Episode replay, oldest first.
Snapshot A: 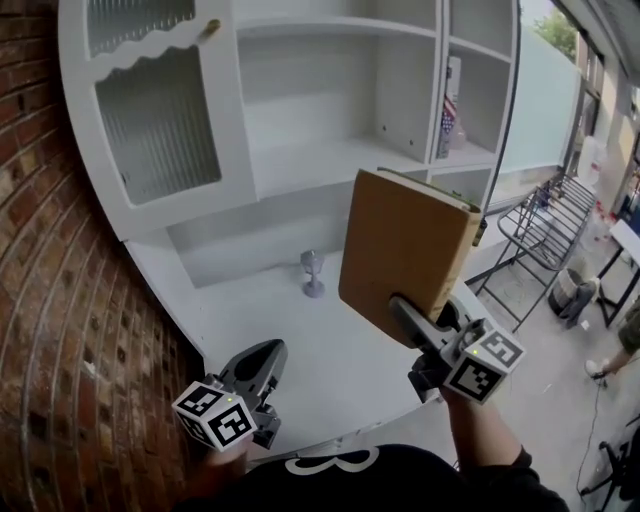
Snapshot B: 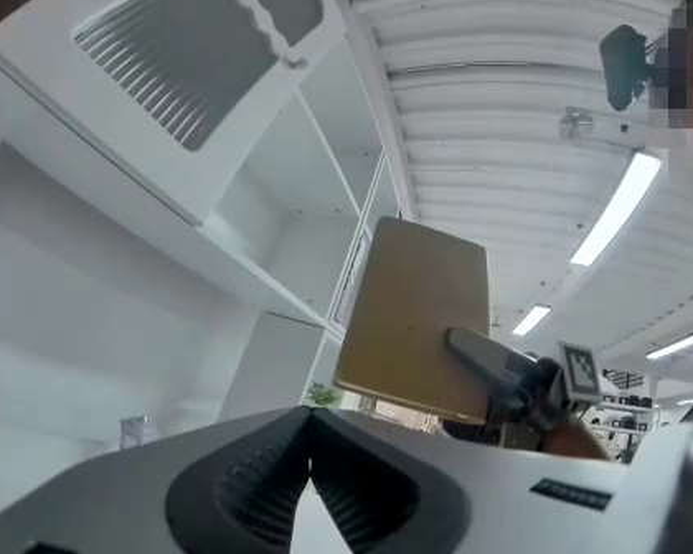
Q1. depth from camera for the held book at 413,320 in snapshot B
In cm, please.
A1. 26.0

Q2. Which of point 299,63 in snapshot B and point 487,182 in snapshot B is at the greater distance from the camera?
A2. point 487,182 in snapshot B

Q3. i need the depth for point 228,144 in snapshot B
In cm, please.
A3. 26.9

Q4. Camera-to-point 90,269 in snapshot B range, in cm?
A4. 32.8

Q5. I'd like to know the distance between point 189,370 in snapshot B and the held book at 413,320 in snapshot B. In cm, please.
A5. 62.6

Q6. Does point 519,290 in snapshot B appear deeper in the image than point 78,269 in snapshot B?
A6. Yes

